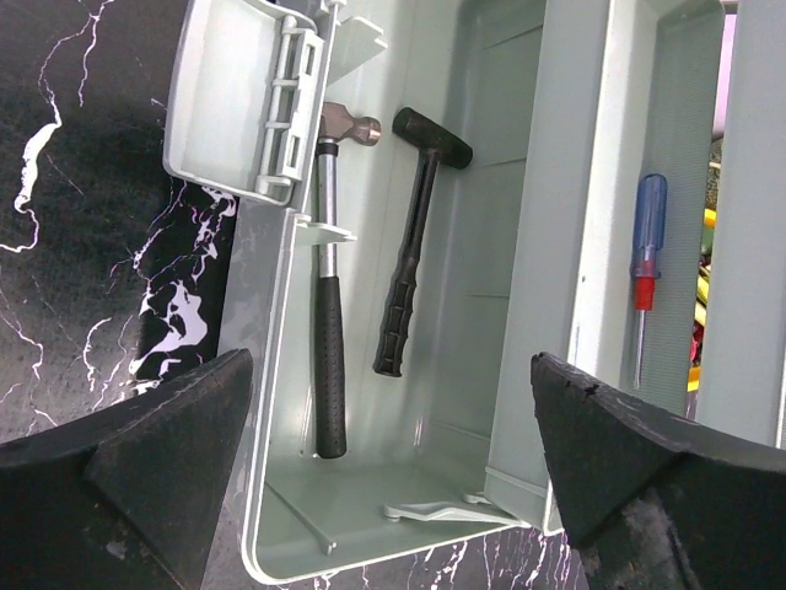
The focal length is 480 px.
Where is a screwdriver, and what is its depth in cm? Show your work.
Location: (651, 197)
Edge pixels: (635, 387), (654, 174)
Size in the image = sqrt((654 - 635)^2 + (387 - 174)^2) = 214 px
True size ≈ 16.5 cm
Distance from the camera = focal length * true size / size in the image = 480 * 16.5 / 214 = 37.0 cm
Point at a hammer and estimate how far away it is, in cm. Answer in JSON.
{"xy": [437, 144], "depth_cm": 37.9}
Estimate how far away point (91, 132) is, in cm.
25.3
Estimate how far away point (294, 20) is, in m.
0.21
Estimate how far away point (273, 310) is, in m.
0.21
